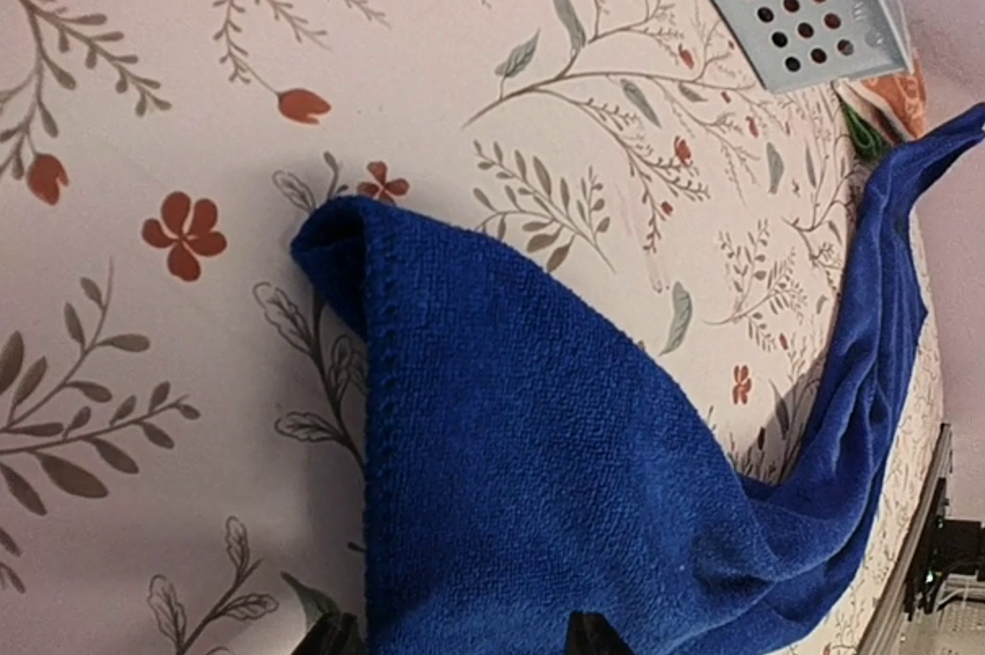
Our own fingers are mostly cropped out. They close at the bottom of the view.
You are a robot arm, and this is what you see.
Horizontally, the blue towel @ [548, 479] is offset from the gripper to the right.
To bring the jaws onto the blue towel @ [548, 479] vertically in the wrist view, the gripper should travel 1.7 centimetres up.
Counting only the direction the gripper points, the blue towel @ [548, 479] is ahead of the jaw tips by 2.7 centimetres.
